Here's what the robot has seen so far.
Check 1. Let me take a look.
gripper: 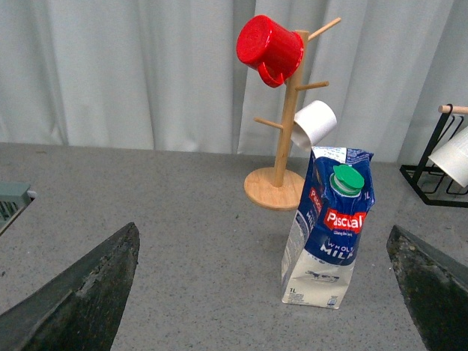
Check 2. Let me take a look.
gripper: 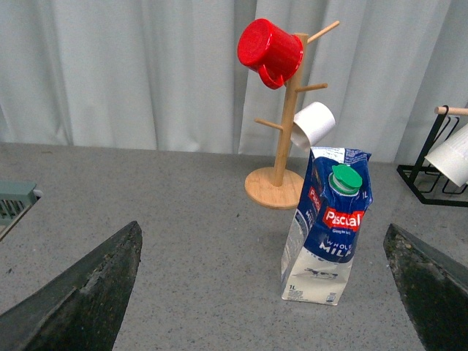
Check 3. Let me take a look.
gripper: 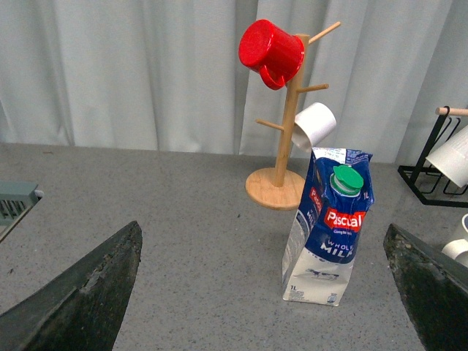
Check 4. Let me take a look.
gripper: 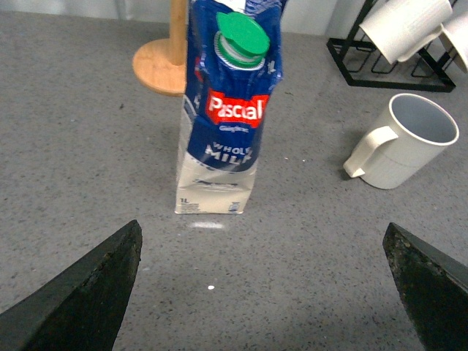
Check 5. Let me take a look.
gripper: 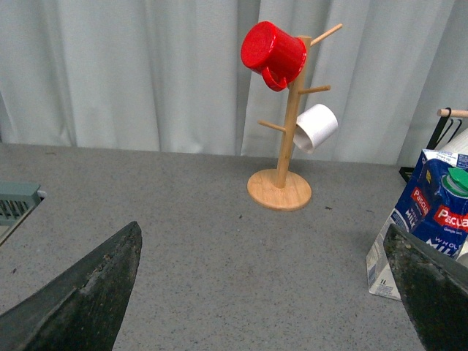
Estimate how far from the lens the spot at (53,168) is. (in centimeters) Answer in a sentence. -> The spot at (53,168) appears at a camera distance of 61.7 centimeters.
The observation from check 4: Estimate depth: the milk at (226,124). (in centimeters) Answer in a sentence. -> The milk at (226,124) sits 18.3 centimeters from the camera.
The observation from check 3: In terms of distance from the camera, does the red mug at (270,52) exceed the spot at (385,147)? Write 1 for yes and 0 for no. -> 0
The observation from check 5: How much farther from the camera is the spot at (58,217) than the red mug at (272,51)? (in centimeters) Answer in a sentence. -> The spot at (58,217) is more remote from the camera than the red mug at (272,51) by 11.0 centimeters.
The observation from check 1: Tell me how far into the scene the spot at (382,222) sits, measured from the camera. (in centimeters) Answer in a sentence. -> The spot at (382,222) has a depth from the camera of 53.6 centimeters.
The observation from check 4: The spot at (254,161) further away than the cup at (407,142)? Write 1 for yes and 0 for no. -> 0
